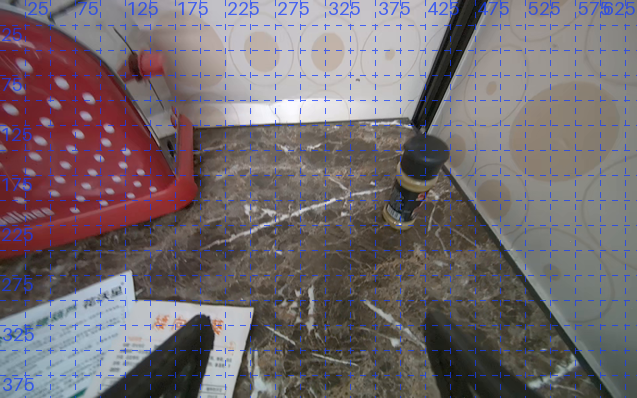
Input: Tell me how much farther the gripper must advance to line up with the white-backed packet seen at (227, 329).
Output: 0.065 m
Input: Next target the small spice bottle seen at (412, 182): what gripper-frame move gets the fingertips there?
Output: Right 0.094 m, up 0.002 m and forward 0.143 m
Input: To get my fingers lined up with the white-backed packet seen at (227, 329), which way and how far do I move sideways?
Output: Left 0.081 m
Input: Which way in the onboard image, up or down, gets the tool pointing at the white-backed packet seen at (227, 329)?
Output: Down
